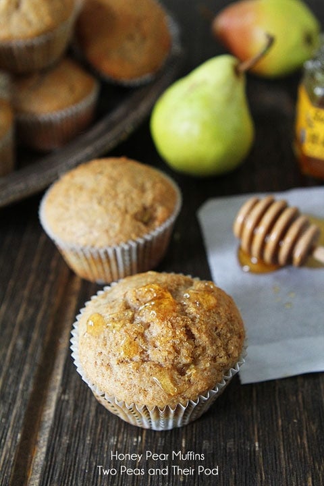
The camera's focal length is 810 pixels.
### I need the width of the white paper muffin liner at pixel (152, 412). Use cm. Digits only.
6.4

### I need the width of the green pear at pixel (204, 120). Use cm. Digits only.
7.2

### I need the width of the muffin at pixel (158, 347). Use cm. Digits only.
7.4

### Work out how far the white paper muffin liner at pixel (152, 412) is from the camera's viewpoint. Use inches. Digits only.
13.5

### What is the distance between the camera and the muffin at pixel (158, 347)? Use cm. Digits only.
34.1

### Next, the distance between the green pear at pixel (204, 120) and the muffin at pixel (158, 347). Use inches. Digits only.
6.4

